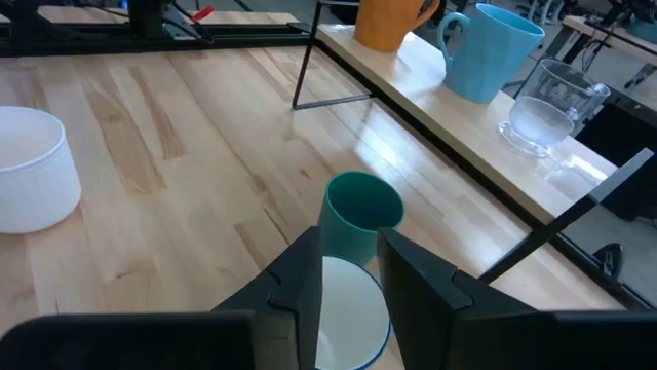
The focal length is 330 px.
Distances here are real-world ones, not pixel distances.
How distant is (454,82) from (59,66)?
0.575 meters

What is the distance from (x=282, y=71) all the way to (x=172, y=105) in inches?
9.56

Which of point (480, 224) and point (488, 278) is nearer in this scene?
point (488, 278)

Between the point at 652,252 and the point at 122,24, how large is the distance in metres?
2.942

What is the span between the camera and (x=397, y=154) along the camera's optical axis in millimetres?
570

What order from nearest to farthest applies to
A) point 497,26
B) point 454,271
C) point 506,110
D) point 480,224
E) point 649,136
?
point 454,271 → point 497,26 → point 506,110 → point 480,224 → point 649,136

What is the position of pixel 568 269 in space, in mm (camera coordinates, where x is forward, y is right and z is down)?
(477, 348, 125)

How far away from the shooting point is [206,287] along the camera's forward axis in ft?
1.053

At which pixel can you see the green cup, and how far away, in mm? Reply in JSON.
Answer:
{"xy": [358, 214], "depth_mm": 371}

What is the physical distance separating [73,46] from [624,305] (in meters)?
0.893

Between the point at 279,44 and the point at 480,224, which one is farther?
the point at 279,44

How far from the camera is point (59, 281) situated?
290mm

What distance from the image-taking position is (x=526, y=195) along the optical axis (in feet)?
1.048

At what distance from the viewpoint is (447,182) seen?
0.551 m

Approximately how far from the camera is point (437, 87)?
0.441 metres

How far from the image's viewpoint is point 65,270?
0.297 meters

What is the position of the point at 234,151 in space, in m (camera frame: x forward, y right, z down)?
(0.469, -0.130, -0.044)

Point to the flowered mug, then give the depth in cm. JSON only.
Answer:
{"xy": [349, 307], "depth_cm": 23.8}

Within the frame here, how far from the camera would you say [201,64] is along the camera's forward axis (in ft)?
1.989
